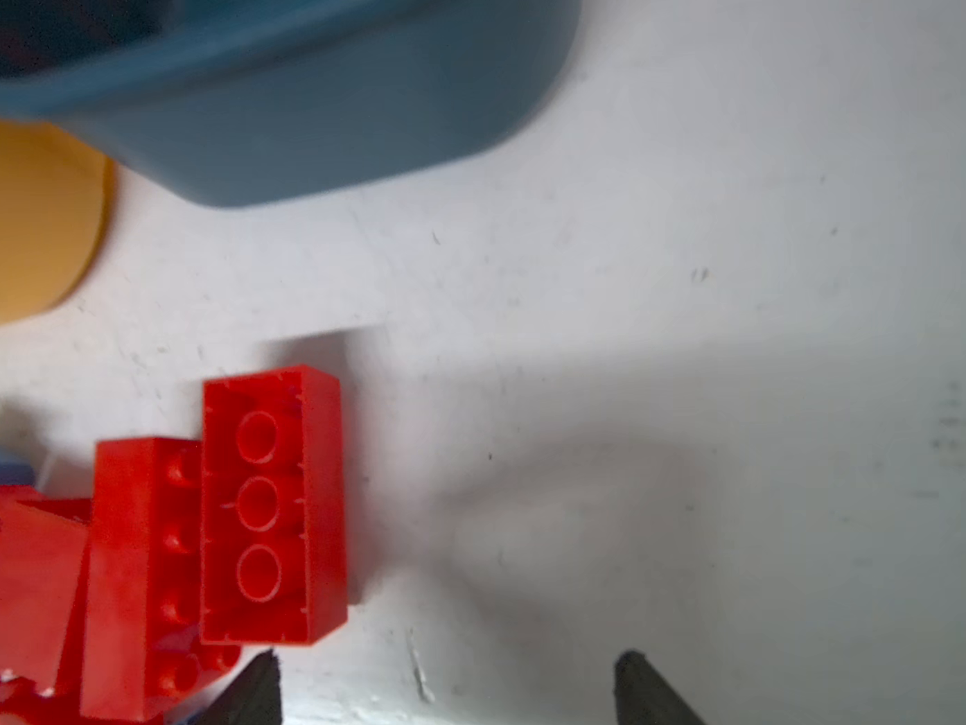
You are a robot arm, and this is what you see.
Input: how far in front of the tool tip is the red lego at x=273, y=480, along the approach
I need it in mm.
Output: 37 mm.
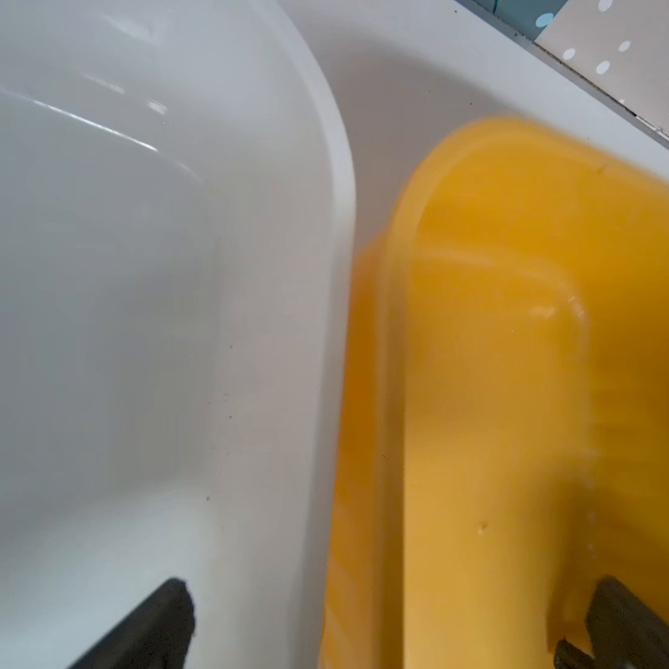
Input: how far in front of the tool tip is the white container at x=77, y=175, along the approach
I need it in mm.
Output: 68 mm.
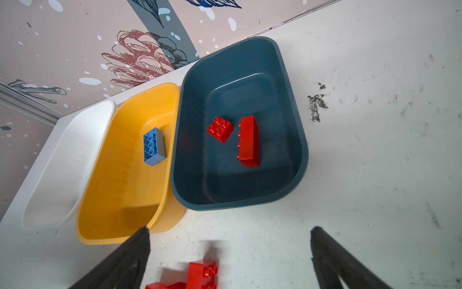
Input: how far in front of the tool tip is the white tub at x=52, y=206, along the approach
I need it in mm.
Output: 182 mm.
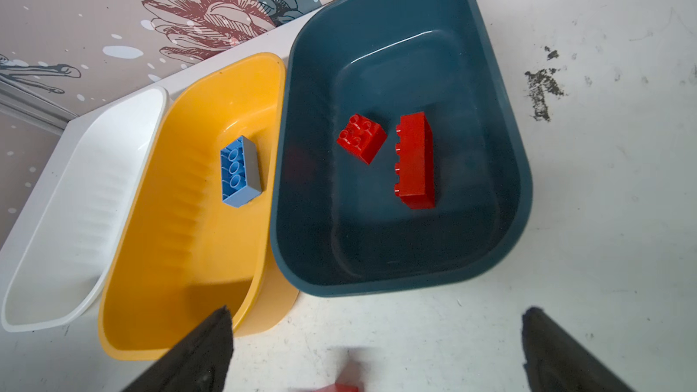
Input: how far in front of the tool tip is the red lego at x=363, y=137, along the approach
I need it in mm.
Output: 173 mm.
